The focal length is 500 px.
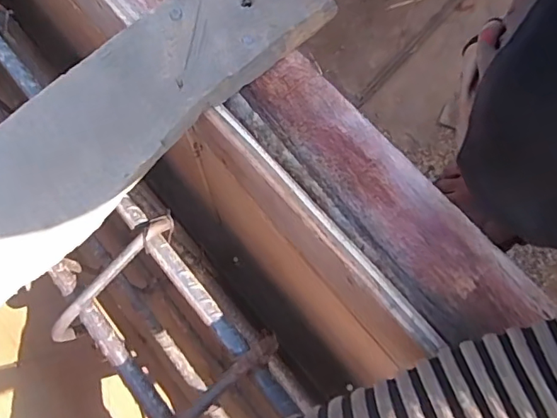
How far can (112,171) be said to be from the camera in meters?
0.25

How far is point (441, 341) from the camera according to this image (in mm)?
254

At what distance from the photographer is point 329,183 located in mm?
272

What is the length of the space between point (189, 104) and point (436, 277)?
0.510 feet

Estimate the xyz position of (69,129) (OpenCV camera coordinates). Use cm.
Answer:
(-10.9, -4.2, 24.8)

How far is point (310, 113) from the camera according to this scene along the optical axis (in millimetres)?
277

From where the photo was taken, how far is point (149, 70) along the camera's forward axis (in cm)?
26.0

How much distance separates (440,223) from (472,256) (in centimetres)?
2.2

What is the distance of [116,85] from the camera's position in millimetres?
257

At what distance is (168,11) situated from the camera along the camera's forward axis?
0.27 m

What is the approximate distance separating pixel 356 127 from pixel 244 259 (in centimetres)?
45.9

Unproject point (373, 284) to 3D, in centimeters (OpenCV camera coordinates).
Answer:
(4.7, 3.5, 26.1)

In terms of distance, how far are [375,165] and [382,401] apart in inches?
4.64

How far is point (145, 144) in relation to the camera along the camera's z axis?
253 millimetres

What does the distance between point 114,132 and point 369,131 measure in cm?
13.9

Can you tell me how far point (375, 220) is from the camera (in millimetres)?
268

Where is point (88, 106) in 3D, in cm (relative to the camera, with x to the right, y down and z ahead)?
(-10.1, -5.5, 25.2)
